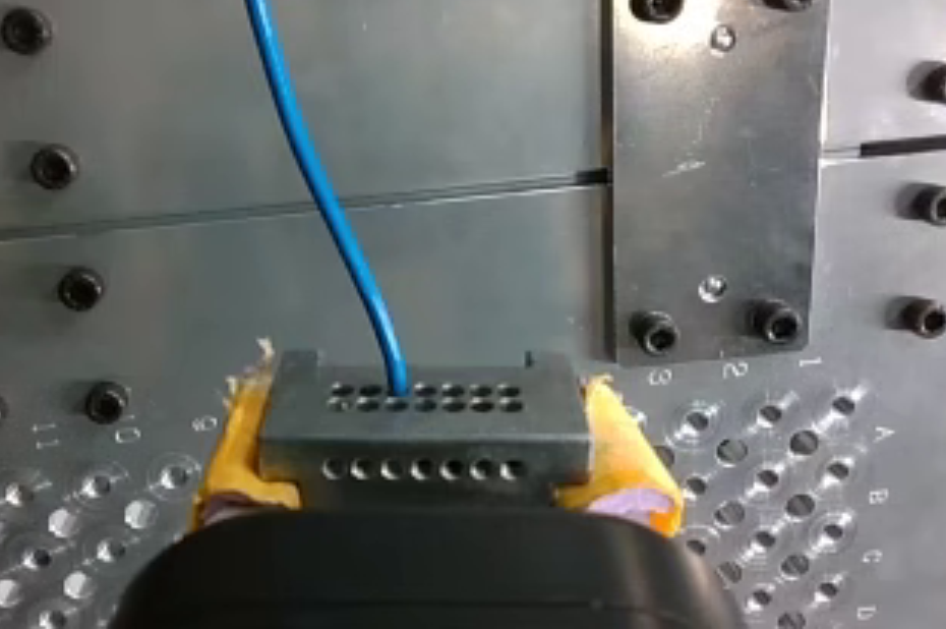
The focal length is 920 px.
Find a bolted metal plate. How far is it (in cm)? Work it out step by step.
Pixel: (718, 56)
Edges: (613, 152), (815, 150)
Span in pixels = sqrt((815 - 613)**2 + (152 - 150)**2) = 202 px
Physical span ~ 4.8 cm
Depth = focal length * physical span / span in pixels = 920 * 4.8 / 202 = 21.9 cm
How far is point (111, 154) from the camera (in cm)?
21.4
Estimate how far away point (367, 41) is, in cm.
21.0
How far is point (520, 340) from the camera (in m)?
0.238
